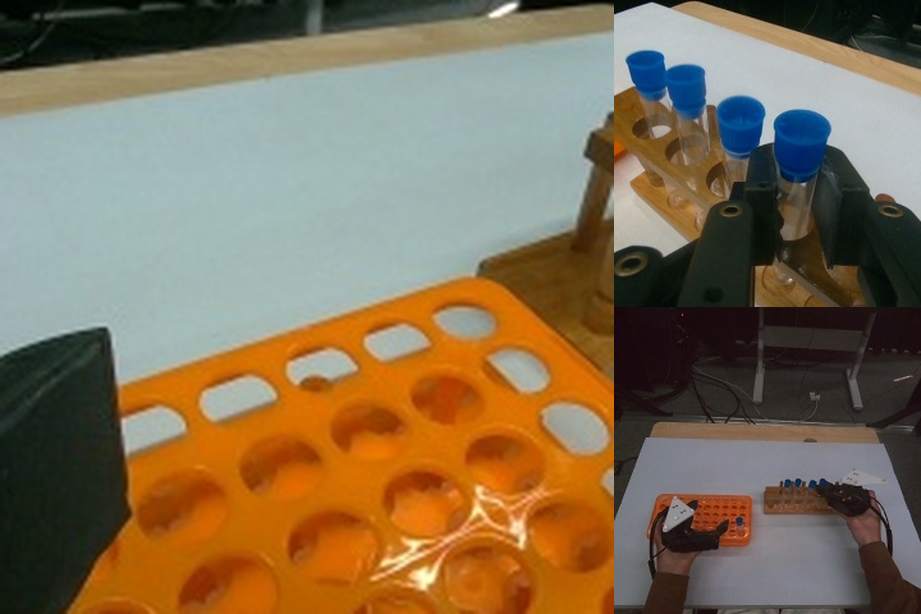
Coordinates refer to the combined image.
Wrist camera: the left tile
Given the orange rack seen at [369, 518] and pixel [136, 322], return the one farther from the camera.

pixel [136, 322]

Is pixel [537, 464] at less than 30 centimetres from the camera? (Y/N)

Y

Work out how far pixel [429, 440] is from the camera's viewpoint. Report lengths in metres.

0.167 metres

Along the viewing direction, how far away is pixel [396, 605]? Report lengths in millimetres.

139 millimetres

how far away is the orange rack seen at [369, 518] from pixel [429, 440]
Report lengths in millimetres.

26 millimetres

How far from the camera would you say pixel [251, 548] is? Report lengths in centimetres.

14.5 centimetres

